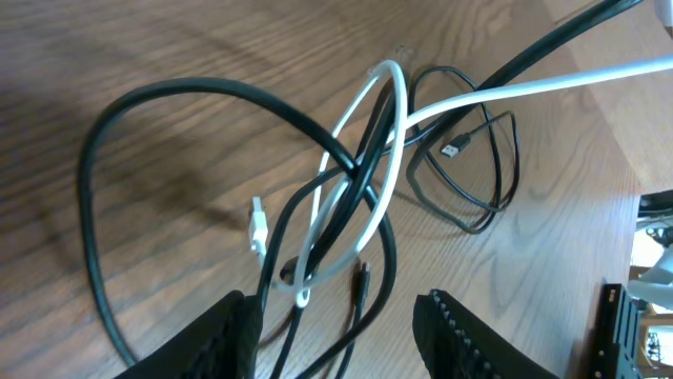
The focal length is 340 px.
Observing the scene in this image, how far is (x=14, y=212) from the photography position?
0.15m

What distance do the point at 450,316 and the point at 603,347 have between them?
0.49 m

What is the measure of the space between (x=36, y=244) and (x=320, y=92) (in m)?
0.20

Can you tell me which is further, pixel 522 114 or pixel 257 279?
pixel 522 114

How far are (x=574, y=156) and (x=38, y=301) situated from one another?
0.66 meters

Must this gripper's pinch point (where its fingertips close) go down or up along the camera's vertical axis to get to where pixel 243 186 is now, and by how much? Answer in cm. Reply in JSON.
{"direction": "up", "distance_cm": 3.6}

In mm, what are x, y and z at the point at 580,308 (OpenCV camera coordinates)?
(313, 154, 437)

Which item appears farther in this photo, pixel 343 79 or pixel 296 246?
pixel 343 79

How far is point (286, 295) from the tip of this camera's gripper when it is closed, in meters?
0.13

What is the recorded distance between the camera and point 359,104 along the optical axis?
0.30 metres

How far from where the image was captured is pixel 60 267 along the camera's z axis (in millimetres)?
159

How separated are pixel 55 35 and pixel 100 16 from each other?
0.03 meters

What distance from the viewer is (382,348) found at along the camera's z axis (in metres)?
0.25

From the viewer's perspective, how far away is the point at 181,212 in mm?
196

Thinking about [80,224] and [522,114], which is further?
[522,114]

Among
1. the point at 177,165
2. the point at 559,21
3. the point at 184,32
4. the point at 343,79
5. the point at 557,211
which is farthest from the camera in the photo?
the point at 559,21

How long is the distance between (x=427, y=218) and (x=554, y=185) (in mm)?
284

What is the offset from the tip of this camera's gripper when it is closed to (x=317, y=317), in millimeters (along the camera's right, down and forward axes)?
(-14, 51, 132)

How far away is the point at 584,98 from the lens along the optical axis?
0.65 metres

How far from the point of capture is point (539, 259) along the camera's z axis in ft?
1.34

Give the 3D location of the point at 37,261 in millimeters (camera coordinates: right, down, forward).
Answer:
(-139, 33, 155)

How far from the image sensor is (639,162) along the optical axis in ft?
2.31

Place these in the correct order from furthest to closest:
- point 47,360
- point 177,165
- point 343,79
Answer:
point 343,79
point 177,165
point 47,360

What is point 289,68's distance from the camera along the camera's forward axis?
266mm

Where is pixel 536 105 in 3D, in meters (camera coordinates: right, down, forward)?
(0.300, -0.127, 0.514)

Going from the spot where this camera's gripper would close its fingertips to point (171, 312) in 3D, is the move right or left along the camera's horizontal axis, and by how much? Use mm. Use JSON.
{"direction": "left", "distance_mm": 88}

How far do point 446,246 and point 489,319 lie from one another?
0.09 meters
